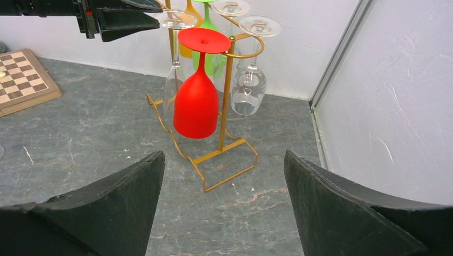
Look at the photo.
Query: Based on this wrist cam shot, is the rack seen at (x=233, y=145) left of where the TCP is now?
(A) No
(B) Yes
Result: (A)
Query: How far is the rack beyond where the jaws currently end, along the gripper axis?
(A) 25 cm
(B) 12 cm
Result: (A)
